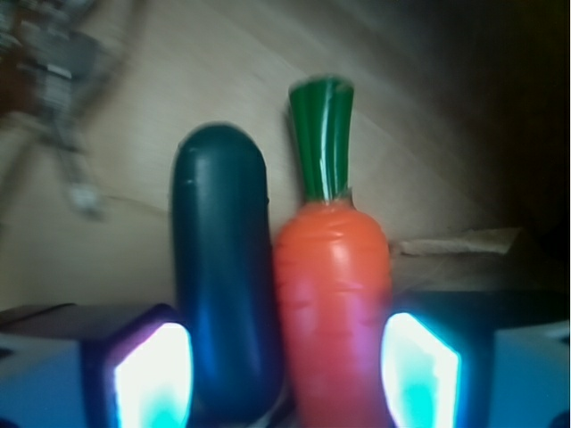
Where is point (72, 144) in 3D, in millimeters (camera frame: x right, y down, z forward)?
(-56, -21, 80)

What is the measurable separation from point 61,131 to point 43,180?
15 millimetres

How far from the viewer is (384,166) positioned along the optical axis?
94 millimetres

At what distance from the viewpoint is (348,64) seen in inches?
3.60

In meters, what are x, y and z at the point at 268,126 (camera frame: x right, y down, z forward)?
(-0.001, -0.028, 0.089)

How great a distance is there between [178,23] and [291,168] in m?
0.055

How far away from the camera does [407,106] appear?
9.4 centimetres

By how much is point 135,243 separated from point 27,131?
1.74 inches

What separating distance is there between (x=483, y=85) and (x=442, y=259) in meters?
0.060

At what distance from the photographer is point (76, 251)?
81 millimetres

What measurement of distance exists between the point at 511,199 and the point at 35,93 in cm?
15.5

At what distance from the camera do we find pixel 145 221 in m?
0.084

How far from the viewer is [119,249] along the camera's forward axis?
8.3 centimetres

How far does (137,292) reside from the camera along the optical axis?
8.4cm

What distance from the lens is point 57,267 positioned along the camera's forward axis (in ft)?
0.264

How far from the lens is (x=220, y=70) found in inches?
3.42

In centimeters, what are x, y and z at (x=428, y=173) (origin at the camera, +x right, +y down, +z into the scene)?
(5.2, -1.5, 9.6)
